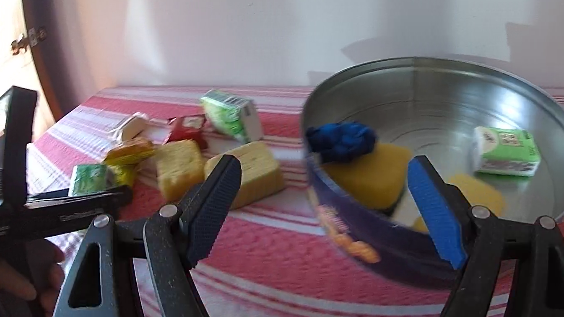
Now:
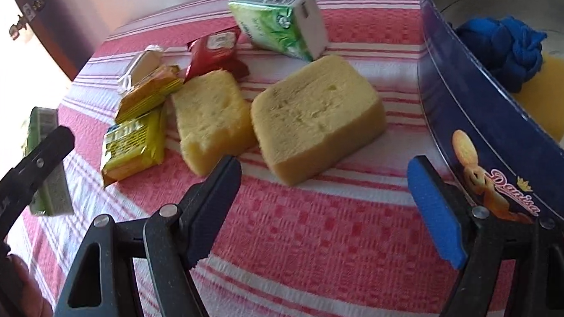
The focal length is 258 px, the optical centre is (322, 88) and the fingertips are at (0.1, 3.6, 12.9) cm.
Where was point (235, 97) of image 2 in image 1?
[197, 157]
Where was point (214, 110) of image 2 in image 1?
[183, 162]
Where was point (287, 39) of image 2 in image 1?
[235, 128]
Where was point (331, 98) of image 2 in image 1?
[251, 164]
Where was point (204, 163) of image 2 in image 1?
[173, 193]
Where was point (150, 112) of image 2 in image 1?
[127, 166]
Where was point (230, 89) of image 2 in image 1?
[194, 152]
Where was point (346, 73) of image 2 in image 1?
[263, 152]
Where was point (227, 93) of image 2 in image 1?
[192, 154]
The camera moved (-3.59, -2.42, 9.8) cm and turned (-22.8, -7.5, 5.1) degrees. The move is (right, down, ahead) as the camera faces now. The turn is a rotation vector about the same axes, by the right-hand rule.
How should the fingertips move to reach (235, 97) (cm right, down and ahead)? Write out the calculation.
Same point in image 1: (197, 157)
Lens distortion: too large to triangulate
Depth by eye: about 15.7 cm
Right of the camera: about -5.5 cm
Down from the camera: about 0.6 cm
From the fingertips = (right, down, depth) - fingertips = (-5.5, 0.6, 15.7) - (0.1, 3.6, 12.9) = (-5.6, -3.0, 2.8) cm
If I closed now, would that point be between the fingertips? no
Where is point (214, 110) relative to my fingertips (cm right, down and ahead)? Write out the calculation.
Same point in image 1: (183, 162)
Lens distortion: too large to triangulate
Depth by eye: about 15.2 cm
Right of the camera: about -6.8 cm
Down from the camera: about 1.4 cm
From the fingertips = (right, down, depth) - fingertips = (-6.8, 1.4, 15.2) - (0.1, 3.6, 12.9) = (-6.9, -2.2, 2.3) cm
If I closed now, would that point be between the fingertips? no
